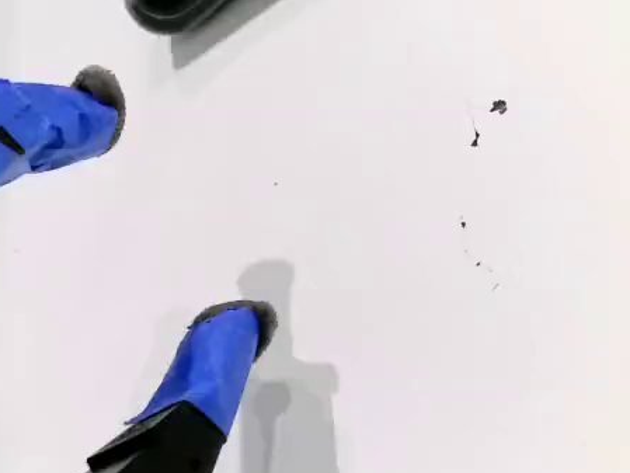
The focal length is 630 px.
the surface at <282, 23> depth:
20 cm.
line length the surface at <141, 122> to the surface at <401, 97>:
11 cm.
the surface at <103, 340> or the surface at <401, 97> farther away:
The surface at <103, 340>.
